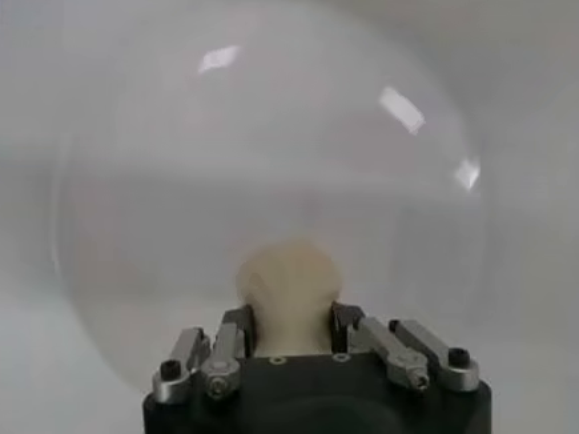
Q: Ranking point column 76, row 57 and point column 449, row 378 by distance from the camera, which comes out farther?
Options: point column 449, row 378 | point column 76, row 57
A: point column 76, row 57
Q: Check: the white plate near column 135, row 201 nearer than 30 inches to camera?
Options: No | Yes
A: Yes
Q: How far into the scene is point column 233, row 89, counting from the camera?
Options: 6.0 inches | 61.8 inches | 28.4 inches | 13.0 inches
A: 13.0 inches
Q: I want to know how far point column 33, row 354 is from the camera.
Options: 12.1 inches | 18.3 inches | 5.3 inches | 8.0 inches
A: 12.1 inches
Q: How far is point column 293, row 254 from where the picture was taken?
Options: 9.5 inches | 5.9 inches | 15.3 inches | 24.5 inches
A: 9.5 inches
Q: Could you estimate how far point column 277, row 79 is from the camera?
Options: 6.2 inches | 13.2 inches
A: 13.2 inches
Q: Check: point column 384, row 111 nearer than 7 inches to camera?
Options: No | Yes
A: No
